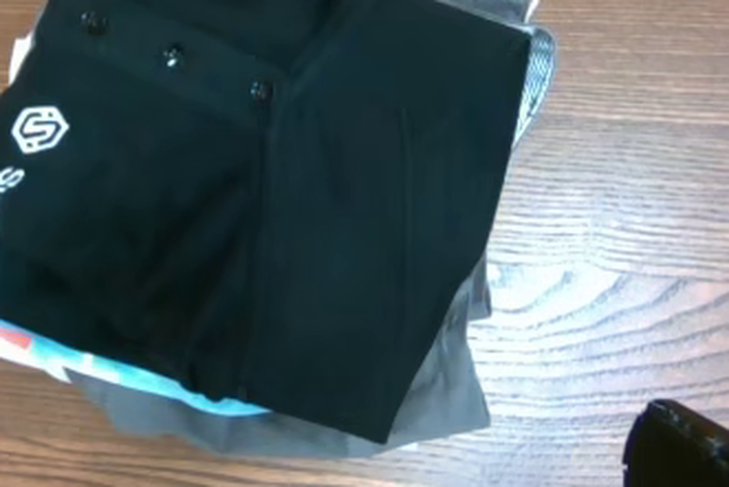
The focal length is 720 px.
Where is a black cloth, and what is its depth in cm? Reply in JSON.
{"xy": [234, 239], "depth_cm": 28.8}
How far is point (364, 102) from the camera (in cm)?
29.7
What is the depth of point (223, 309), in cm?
28.2
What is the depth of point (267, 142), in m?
0.299
